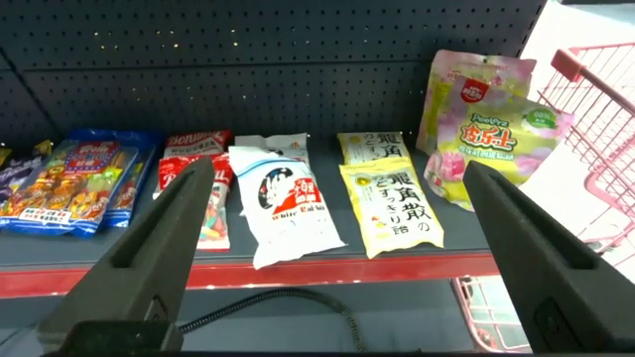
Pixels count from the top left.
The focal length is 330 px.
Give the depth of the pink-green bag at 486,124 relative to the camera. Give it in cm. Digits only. 45.9
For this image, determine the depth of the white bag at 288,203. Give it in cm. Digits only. 47.2
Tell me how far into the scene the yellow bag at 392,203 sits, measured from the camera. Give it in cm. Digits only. 50.5
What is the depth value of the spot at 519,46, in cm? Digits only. 54.8
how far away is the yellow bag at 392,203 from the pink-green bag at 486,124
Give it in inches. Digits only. 6.9
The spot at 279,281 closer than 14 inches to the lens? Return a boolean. false
